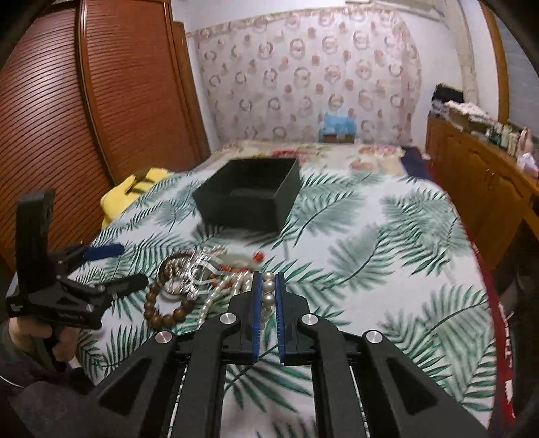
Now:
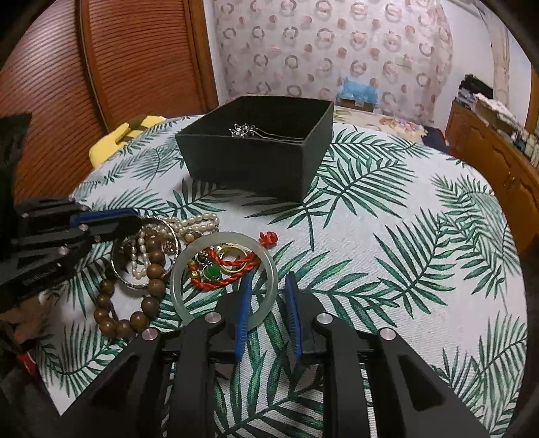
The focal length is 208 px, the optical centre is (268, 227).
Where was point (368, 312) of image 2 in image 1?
[322, 292]
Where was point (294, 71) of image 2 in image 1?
[277, 112]
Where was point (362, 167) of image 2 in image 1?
[323, 202]
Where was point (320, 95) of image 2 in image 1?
[304, 133]
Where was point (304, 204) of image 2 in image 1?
[281, 233]
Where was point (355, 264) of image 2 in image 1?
[314, 264]
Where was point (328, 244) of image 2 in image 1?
[297, 255]
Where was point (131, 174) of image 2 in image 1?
[153, 222]
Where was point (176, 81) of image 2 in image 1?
[171, 133]
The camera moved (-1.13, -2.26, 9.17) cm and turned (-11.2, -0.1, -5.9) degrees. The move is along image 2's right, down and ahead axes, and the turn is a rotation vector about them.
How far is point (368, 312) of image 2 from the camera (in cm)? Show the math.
Same point in image 1: (322, 292)
Lens distortion: too large to triangulate
Depth by eye ~ 11.0 cm
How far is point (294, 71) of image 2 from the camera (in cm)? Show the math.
Same point in image 1: (277, 112)
Lens distortion: too large to triangulate
Depth by eye ~ 156.7 cm
